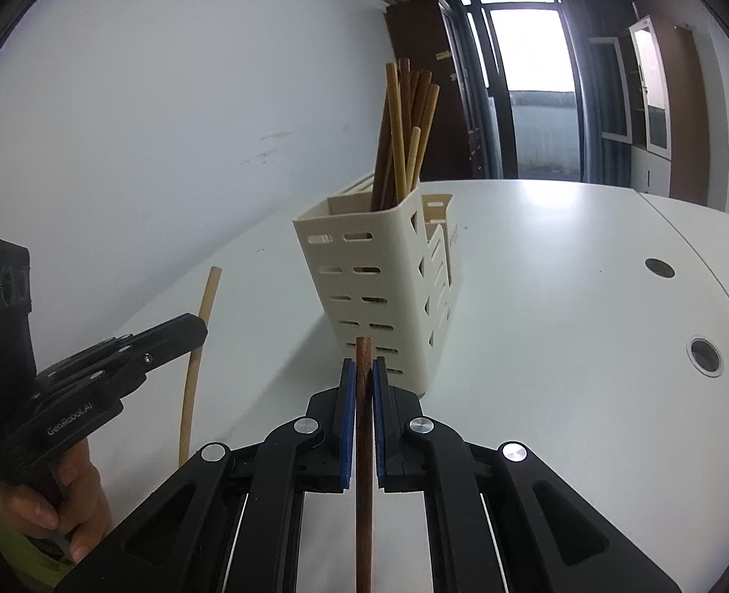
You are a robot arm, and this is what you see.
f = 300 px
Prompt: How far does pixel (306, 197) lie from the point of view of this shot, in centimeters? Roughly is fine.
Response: 103 cm or so.

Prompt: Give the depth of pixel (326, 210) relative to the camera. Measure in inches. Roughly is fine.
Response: Estimated at 8 in.

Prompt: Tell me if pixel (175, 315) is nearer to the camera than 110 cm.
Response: yes

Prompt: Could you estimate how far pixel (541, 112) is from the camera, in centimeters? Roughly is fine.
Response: Somewhere near 214 cm.

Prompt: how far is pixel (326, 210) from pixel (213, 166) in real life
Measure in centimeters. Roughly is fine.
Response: They're about 77 cm apart.

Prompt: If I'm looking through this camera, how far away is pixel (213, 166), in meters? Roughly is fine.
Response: 0.76 m or so.

